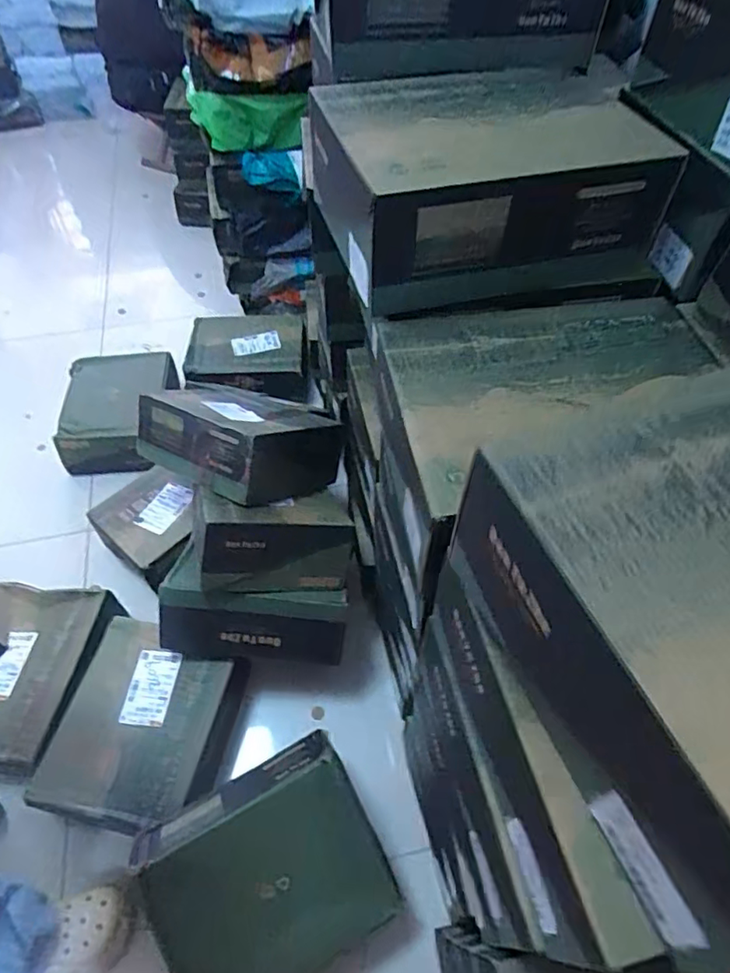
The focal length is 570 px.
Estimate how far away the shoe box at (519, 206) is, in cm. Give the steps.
Edge pixels: (312, 194), (686, 163)
Real size ≈ 43.1 cm
Size in pixels = sqrt((686 - 312)^2 + (194 - 163)^2) = 375 px
Distance = focal length * real size / size in pixels = 570 * 43.1 / 375 = 65.5 cm
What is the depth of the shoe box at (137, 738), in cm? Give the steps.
Edge pixels: (154, 624), (71, 818)
Real size ≈ 37.5 cm
Size in pixels = sqrt((154 - 71)^2 + (818 - 624)^2) = 211 px
Distance = focal length * real size / size in pixels = 570 * 37.5 / 211 = 101.3 cm
